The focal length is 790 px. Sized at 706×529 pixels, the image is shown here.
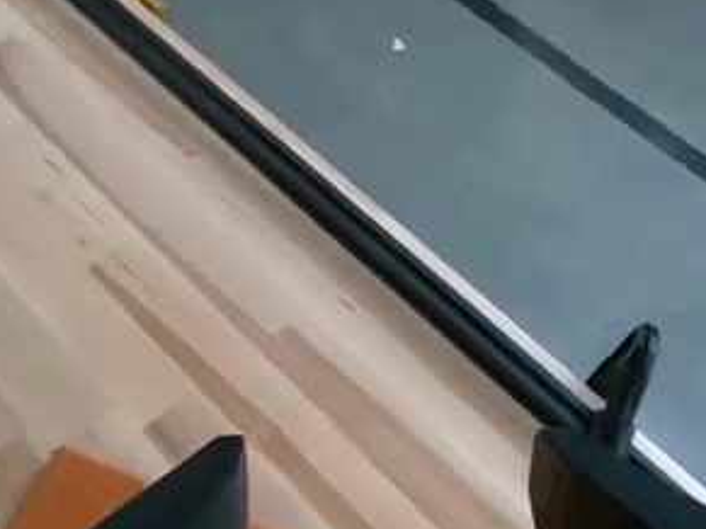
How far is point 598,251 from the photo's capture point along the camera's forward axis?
167.0 cm

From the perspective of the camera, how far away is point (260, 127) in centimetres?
57.3

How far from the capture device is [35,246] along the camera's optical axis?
50.2 centimetres

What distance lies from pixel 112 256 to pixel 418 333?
205 mm

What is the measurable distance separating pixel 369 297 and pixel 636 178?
144.7 centimetres

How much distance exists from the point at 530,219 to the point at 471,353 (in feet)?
4.07

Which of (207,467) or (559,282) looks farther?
(559,282)

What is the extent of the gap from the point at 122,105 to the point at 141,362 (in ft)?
0.70

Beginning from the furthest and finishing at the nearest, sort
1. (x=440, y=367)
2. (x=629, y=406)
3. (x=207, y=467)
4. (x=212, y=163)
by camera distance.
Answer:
(x=212, y=163) → (x=440, y=367) → (x=629, y=406) → (x=207, y=467)

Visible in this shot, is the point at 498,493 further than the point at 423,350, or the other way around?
the point at 423,350

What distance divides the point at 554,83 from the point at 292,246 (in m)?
1.56

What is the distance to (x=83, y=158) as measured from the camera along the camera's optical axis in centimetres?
54.7

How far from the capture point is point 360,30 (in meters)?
1.97

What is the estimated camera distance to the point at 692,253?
5.589 ft

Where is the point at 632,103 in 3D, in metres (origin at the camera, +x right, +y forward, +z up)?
(0.667, 1.950, 0.382)

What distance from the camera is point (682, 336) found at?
157.9 cm

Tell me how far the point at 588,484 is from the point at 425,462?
0.39 meters

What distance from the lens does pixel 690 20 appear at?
7.105ft

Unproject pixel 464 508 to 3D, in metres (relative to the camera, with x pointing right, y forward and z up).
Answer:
(0.064, 0.445, -0.141)

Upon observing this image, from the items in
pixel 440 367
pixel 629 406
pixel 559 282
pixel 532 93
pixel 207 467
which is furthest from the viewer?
pixel 532 93

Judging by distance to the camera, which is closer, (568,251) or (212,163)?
(212,163)

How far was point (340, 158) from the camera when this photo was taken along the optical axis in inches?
67.58

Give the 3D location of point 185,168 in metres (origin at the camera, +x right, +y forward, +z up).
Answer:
(-0.119, 0.556, 0.067)
